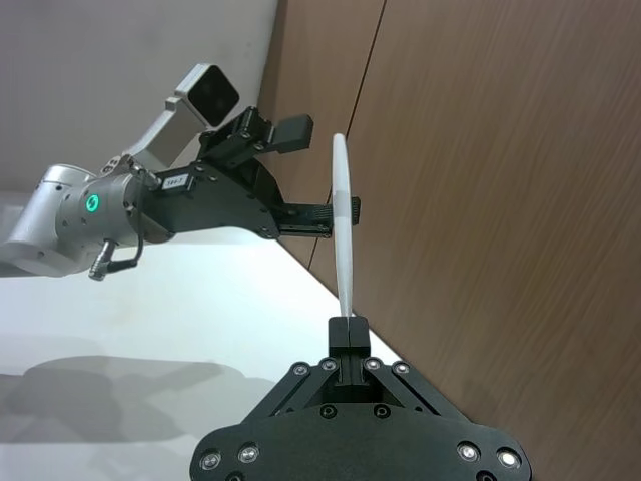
i need the depth for the spot at column 571, row 38
Use a full sentence.
=> The estimated depth of the spot at column 571, row 38 from the camera is 401 mm.
Farther one, the spot at column 309, row 289 or the spot at column 434, row 35? Use a full sentence.
=> Depth comparison of the spot at column 309, row 289 and the spot at column 434, row 35: the farther is the spot at column 309, row 289.
Is the camera closer to the spot at column 169, row 55 than to the spot at column 527, row 190? (Y/N)
=> N
i need the depth for the spot at column 517, row 432
Use a full sentence.
=> Seen from the camera, the spot at column 517, row 432 lies at a depth of 459 mm.
Straight-line distance, the spot at column 169, row 55 to the spot at column 527, row 190? Use a full sentence.
=> The Euclidean distance from the spot at column 169, row 55 to the spot at column 527, row 190 measures 714 mm.
I'd like the distance from the camera to the spot at column 545, row 92. Use a full sentence.
=> The image puts the spot at column 545, row 92 at a depth of 424 mm.
Estimate the true distance between the spot at column 517, row 432 and the spot at column 571, row 38. Use a full sentence.
=> Measured in 3D, the distance from the spot at column 517, row 432 to the spot at column 571, row 38 is 439 mm.
